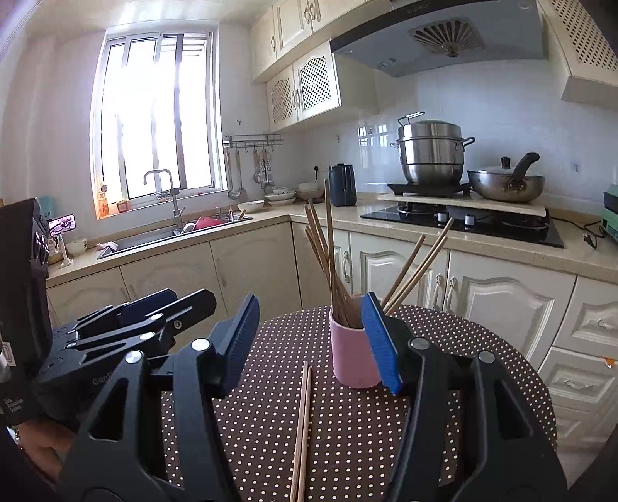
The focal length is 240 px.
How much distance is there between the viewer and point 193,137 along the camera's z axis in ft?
4.686

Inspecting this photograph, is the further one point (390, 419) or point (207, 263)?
point (207, 263)

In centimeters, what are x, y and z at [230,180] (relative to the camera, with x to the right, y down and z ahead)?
(-54.7, -39.7, 155.0)

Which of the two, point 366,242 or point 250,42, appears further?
point 250,42

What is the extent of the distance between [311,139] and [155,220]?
1.289 meters

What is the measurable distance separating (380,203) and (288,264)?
1.920 feet

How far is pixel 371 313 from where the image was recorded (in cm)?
10.4

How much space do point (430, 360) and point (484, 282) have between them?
0.640 metres

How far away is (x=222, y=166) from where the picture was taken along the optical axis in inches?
59.47

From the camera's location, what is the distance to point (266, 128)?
64.49 inches

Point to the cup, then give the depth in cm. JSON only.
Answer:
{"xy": [353, 356], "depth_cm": 26.1}

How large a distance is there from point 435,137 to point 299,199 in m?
1.120

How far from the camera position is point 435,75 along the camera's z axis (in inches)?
35.01

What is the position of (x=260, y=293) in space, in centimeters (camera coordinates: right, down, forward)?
(-25.0, 27.9, 116.7)

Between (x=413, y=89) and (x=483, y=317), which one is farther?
(x=413, y=89)

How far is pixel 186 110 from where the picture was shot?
4.431 ft

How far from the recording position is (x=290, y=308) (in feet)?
4.286

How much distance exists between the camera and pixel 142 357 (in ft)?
0.202
